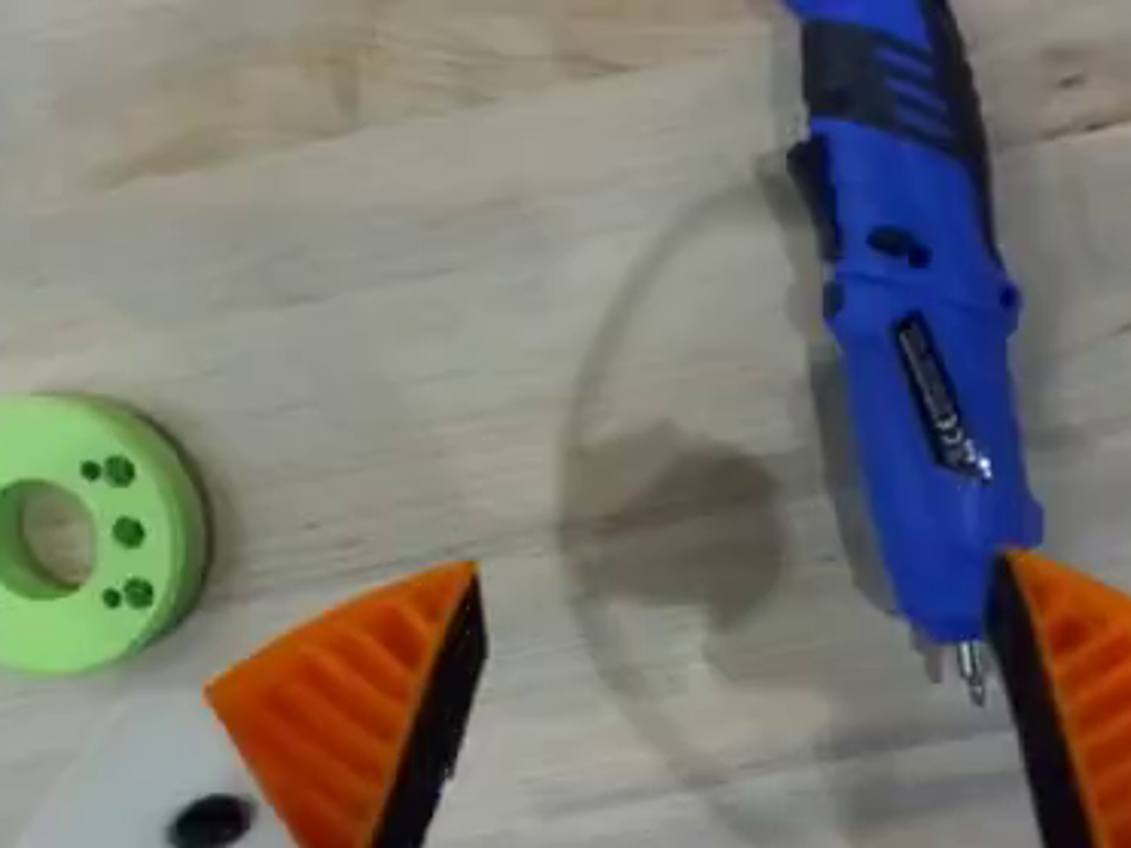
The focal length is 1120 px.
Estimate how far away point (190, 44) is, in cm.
34.4
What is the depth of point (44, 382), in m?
0.361
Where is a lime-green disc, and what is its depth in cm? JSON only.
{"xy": [50, 626], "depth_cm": 35.3}
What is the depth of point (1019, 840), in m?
0.375
